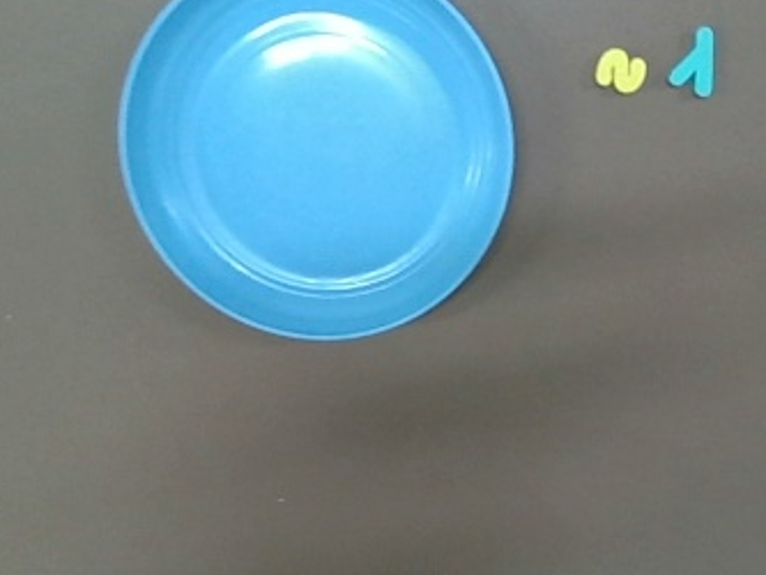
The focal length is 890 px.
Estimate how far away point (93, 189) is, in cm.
47.6
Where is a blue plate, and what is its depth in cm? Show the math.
Position in the image: (316, 127)
Opposite edges: (120, 142), (511, 142)
Span in the image = 511 - 120 = 391 px
Physical span ~ 19.6 cm
Distance from the camera = focal length * physical span / span in the image = 890 * 19.6 / 391 = 44.6 cm
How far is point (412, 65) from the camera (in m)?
0.453
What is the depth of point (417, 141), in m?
0.465
